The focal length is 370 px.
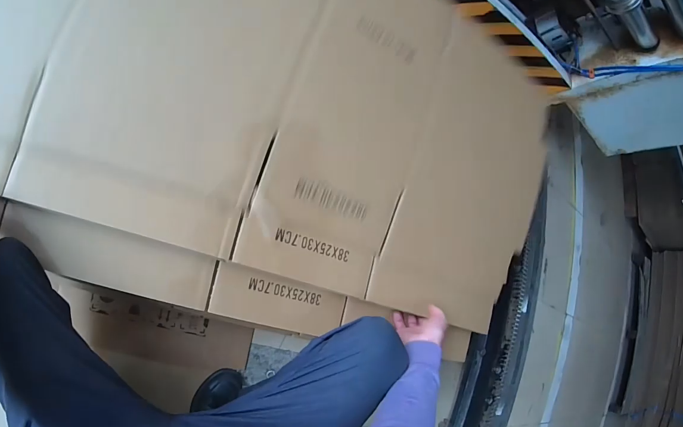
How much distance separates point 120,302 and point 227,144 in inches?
14.61

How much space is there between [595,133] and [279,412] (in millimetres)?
1391

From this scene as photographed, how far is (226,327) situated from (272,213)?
29.5cm

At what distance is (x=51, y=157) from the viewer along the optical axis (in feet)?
1.328

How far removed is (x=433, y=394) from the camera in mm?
468

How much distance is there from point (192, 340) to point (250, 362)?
0.451ft

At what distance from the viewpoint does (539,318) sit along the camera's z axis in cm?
124.9

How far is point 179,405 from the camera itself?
23.96 inches

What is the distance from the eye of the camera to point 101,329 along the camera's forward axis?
0.562m

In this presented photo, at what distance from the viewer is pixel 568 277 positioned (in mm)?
1409

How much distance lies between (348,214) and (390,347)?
0.750 feet

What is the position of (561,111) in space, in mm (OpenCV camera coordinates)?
(1107, -549, 1542)

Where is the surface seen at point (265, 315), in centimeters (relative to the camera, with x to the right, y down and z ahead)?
(-12.6, 17.1, 58.5)

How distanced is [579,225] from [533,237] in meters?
0.757

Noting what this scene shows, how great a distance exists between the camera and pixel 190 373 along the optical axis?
635 millimetres

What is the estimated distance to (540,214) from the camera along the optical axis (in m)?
1.061

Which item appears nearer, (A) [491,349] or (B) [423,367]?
(B) [423,367]

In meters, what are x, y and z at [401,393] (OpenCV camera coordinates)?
(0.092, 0.249, 0.469)

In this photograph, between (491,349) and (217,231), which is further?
(491,349)

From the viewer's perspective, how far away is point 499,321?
1003 millimetres
